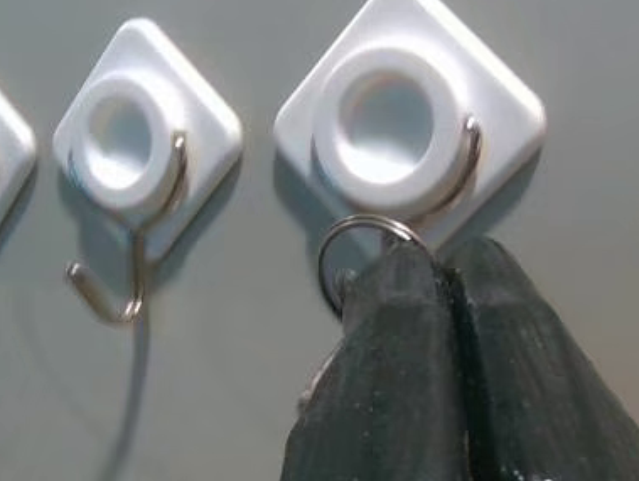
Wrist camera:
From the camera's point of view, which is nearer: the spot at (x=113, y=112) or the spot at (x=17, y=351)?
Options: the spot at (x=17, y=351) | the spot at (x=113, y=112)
the spot at (x=113, y=112)
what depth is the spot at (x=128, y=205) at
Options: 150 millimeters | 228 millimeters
150 millimeters
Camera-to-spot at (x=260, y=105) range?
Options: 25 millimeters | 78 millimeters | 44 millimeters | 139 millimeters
139 millimeters
